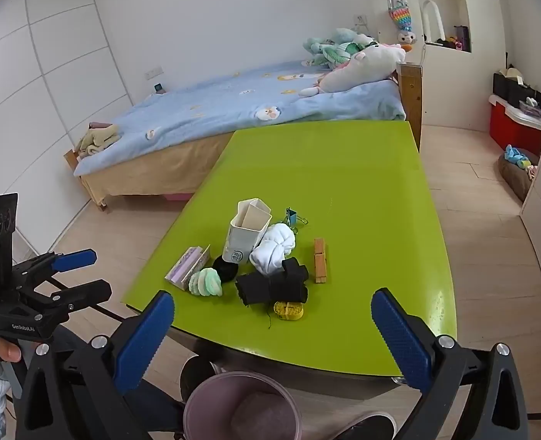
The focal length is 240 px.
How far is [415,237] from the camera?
27.1 cm

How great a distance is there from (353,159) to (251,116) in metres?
0.392

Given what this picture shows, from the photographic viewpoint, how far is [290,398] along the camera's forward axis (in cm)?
30.4

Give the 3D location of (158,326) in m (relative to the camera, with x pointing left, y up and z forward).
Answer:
(0.047, -0.044, 0.083)

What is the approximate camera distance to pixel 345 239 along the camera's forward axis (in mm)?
299

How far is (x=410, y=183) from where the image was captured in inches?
13.73

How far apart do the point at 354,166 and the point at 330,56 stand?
0.978 metres

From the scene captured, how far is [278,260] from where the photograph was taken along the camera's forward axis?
0.875 ft

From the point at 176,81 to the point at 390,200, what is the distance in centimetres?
220.1

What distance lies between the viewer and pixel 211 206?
425mm

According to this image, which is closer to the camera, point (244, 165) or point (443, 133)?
point (244, 165)

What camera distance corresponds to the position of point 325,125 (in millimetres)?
570

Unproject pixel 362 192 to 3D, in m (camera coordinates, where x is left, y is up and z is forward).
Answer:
(-0.147, 0.044, 0.356)

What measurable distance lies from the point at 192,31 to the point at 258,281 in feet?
6.914

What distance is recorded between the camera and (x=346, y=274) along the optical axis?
261mm

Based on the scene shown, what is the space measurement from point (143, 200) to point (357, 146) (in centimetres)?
135.6

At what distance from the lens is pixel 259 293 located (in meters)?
0.238

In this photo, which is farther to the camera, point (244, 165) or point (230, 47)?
point (230, 47)

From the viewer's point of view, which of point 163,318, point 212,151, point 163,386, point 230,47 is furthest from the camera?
point 230,47

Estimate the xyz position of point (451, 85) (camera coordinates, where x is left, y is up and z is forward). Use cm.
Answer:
(-118.5, 89.8, 102.6)

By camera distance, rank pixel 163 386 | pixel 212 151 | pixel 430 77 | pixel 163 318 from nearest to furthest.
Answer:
1. pixel 163 318
2. pixel 163 386
3. pixel 212 151
4. pixel 430 77

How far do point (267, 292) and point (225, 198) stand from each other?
0.783 feet

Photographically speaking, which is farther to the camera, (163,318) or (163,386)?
(163,386)
